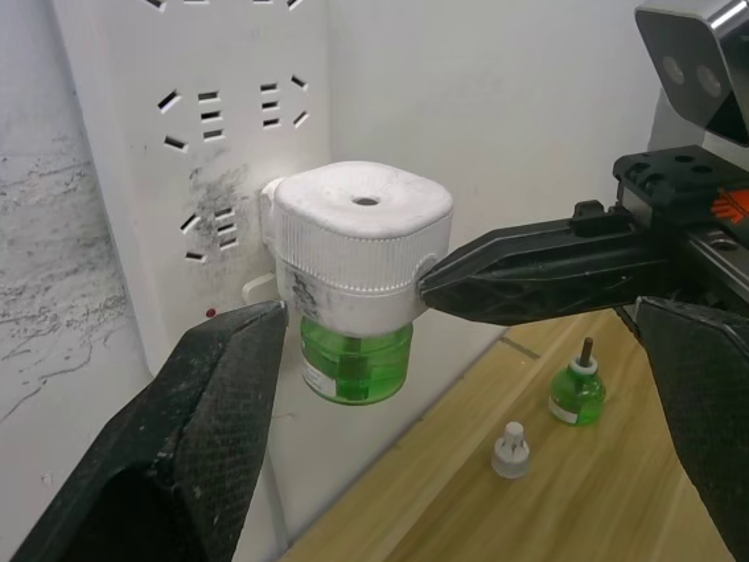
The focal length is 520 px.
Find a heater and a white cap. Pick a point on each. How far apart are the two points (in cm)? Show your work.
Heater: pixel (362, 246), depth ≈ 15.4 cm
White cap: pixel (510, 451), depth ≈ 37.4 cm
Difference across the image ≈ 16.2 cm
Depth difference = 37.4 - 15.4 = 22.0 cm
Straight-line distance = √(difference across the image² + depth difference²) = √(16.2² + 22.0²) = 27.3 cm
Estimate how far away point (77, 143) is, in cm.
15.9
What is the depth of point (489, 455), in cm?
40.0
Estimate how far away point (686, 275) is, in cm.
14.8
